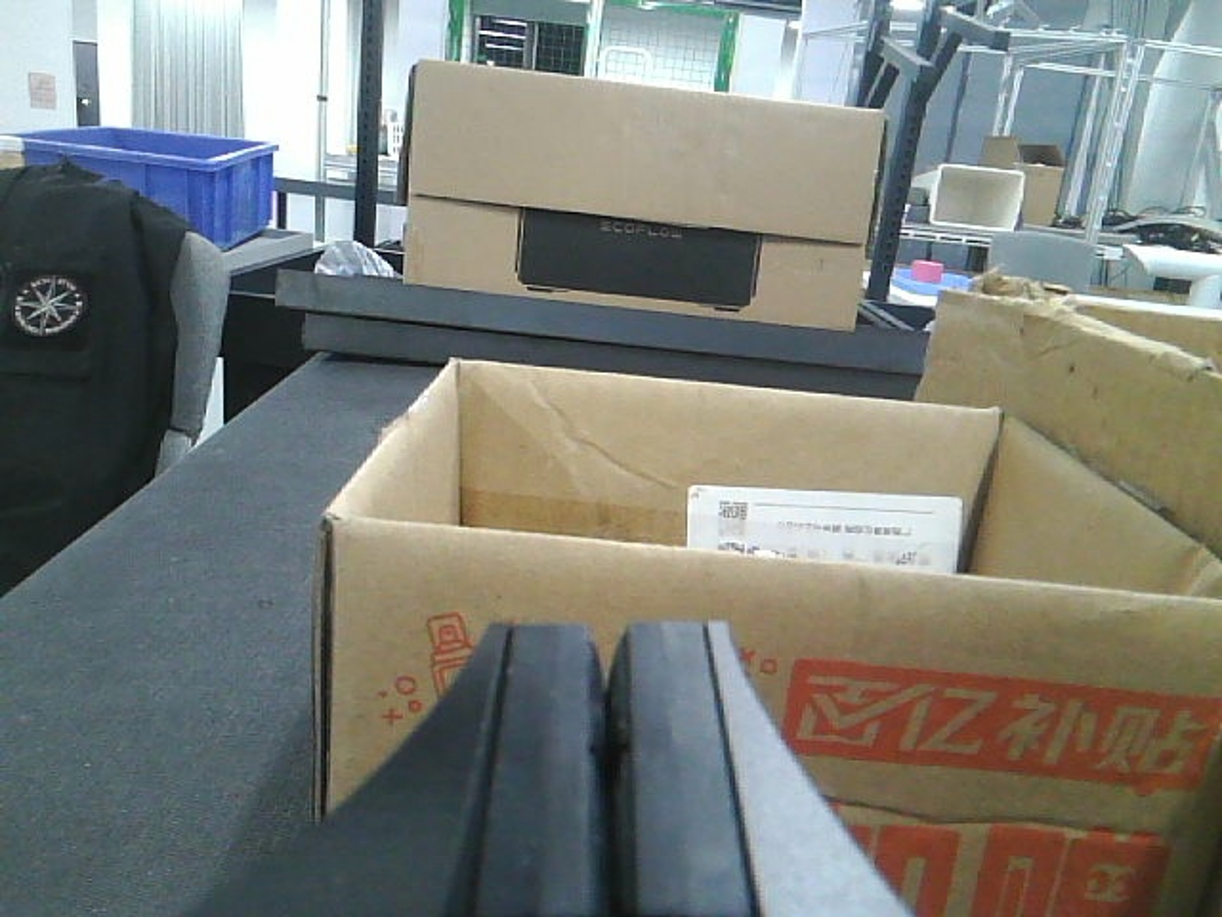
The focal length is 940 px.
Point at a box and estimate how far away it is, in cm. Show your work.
Pixel: (554, 186)
Endpoints: (406, 170), (869, 222)
Span in pixels = sqrt((869 - 406)**2 + (222 - 170)**2) = 466 px
True span ~ 48.7 cm
Depth = focal length * true span / span in pixels = 940 * 48.7 / 466 = 98.2 cm
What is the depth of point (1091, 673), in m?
0.218
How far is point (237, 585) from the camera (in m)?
0.501
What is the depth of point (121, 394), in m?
1.051
